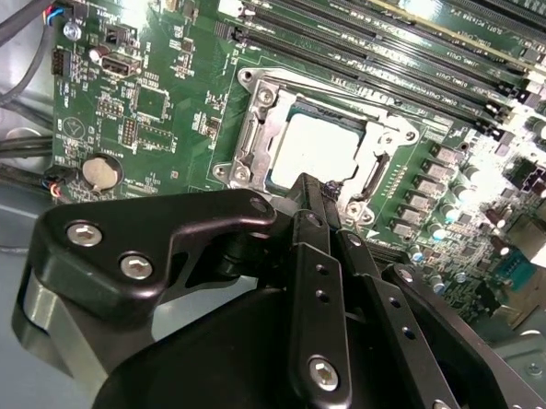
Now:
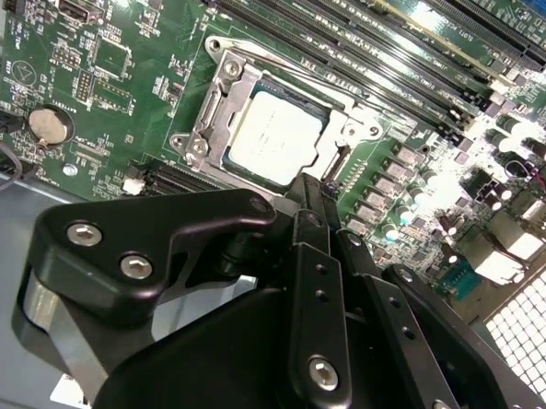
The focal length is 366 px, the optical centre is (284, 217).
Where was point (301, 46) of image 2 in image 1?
[330, 65]
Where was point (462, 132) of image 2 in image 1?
[502, 125]
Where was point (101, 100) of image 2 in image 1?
[145, 143]
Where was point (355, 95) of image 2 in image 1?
[388, 104]
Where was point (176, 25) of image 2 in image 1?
[208, 63]
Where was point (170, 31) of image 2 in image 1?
[204, 70]
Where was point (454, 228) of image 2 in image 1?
[502, 220]
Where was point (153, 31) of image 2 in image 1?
[187, 72]
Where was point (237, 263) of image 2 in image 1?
on the gripper
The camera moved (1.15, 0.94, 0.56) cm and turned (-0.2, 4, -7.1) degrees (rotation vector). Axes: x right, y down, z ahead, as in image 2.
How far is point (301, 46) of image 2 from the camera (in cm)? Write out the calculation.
Match in image 1: (330, 65)
Lens distortion: small
With the camera's turn undone = (330, 65) rotated by (0.2, -4, 7.1) degrees = (323, 70)
Disparity in y = 70 − 46 = 24 px
Pixels from centre = 70 − 217 = -147 px
Depth = (focal length × move down − pixels from centre × move ahead) / disparity = (366 × 0.94 − (-147) × 0.56) / 24 = (344.04 − (-82.32)) / 24 = 426.36 / 24 = 17.8 cm
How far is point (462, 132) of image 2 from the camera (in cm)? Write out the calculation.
Match in image 1: (502, 125)
Lens distortion: small
With the camera's turn undone = (502, 125) rotated by (0.2, -4, 7.1) degrees = (478, 152)
Disparity in y = 152 − 132 = 20 px
Pixels from centre = 152 − 217 = -65 px
Depth = (focal length × move down − pixels from centre × move ahead) / disparity = (366 × 0.94 − (-65) × 0.56) / 20 = (344.04 − (-36.4)) / 20 = 380.44 / 20 = 19.0 cm
